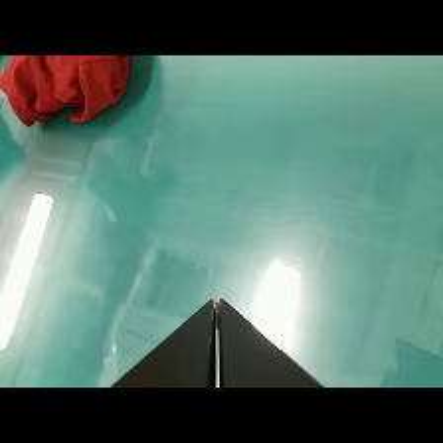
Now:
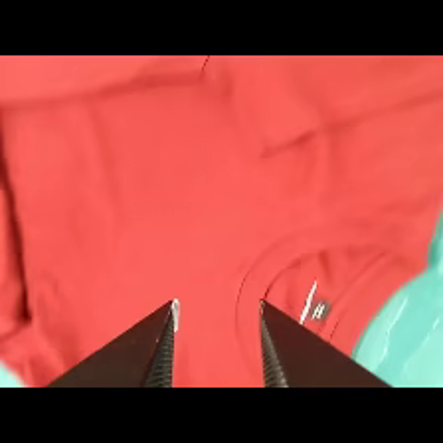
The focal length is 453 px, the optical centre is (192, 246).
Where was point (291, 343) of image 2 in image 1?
on the gripper
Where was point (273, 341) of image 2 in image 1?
on the gripper
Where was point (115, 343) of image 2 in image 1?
on the gripper
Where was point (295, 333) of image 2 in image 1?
on the gripper
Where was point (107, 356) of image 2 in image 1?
on the gripper
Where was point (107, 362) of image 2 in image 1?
on the gripper
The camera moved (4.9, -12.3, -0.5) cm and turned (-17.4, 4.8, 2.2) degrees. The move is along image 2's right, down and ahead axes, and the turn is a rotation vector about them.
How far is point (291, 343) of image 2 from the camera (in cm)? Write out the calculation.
In image 1: it moves with the camera, so can't triangulate
Estimated depth ≈ 12.5 cm
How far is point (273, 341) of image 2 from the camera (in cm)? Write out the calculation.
In image 1: it moves with the camera, so can't triangulate
Estimated depth ≈ 13.6 cm
